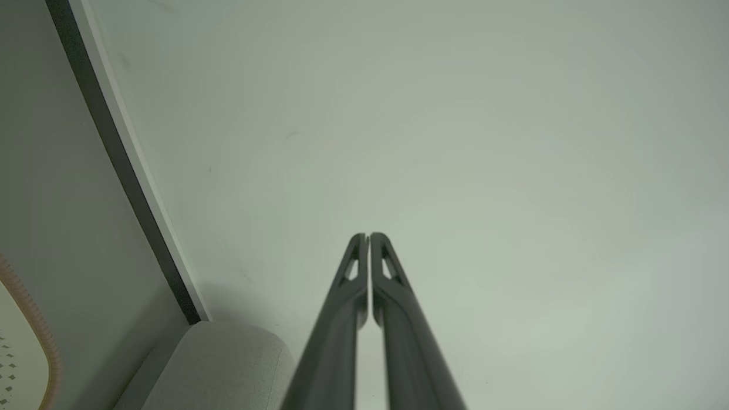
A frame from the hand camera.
Q1. What's the distance to the point at [261, 305] from the camera position? Tell me briefly.
A1. Estimated at 80.1cm.

Q2. Work out which of the point at [43, 302] and the point at [664, 73] is closer to the camera. Answer in a sentence.
A2. The point at [43, 302] is in front.

Q3. What is the distance between the camera and the point at [469, 111]? Answer in a sentence.
A3. It's about 54.2cm away.

Q4. Measure the straight-line distance from the point at [110, 11] to the point at [261, 305]. Answer in a sentence.
A4. It comes to 71.0cm.

Q5. How far off is the point at [110, 11] from whoever took this picture? Tell me briefly.
A5. 45.4cm, roughly.

Q6. Can you tell me whether the point at [293, 317] or the point at [80, 330] is closer to the camera? Answer in a sentence.
A6. The point at [80, 330] is nearer.

